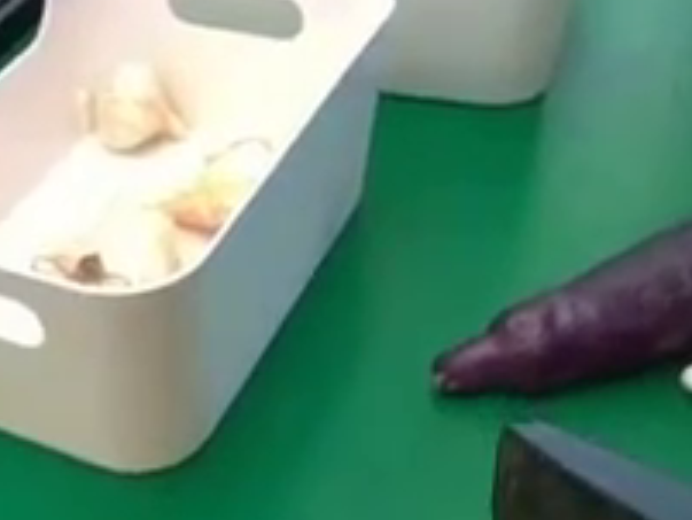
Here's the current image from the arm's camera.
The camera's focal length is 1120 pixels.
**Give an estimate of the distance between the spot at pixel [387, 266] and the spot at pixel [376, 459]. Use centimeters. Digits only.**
9.2

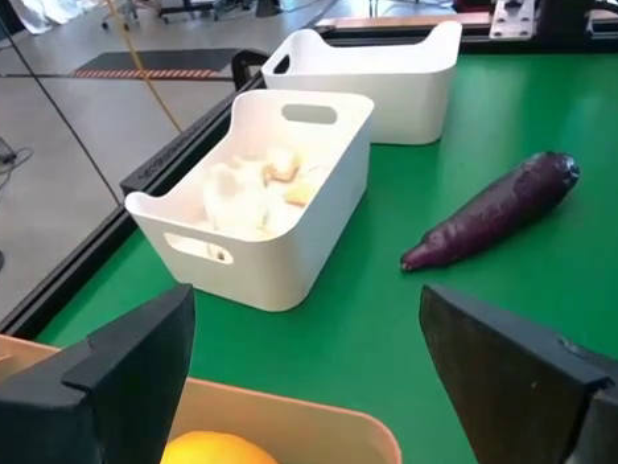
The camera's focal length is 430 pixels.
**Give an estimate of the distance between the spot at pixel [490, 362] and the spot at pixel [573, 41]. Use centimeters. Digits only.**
61.9

